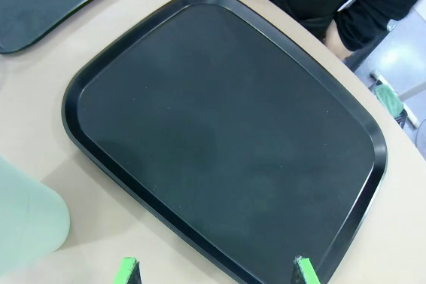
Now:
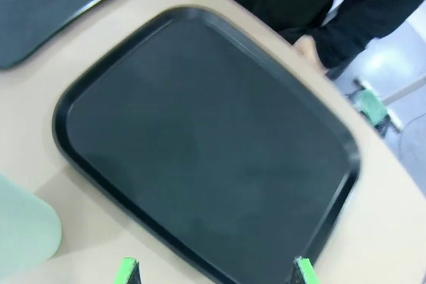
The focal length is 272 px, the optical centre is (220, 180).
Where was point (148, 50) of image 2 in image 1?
[164, 34]
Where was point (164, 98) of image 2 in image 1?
[181, 82]
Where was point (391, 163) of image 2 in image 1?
[414, 157]
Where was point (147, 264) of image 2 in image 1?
[161, 257]
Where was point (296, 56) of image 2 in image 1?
[317, 43]
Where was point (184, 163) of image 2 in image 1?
[202, 151]
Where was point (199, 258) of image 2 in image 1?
[217, 253]
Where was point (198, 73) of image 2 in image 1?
[217, 57]
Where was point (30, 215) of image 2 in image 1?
[33, 202]
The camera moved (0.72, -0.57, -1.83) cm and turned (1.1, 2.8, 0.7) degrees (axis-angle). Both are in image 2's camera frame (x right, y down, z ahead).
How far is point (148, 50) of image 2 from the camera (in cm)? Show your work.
In image 1: (164, 34)
Lens distortion: too large to triangulate
Estimated depth ≈ 30.4 cm
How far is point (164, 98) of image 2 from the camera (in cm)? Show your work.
In image 1: (181, 82)
Lens distortion: too large to triangulate
Estimated depth ≈ 29.8 cm
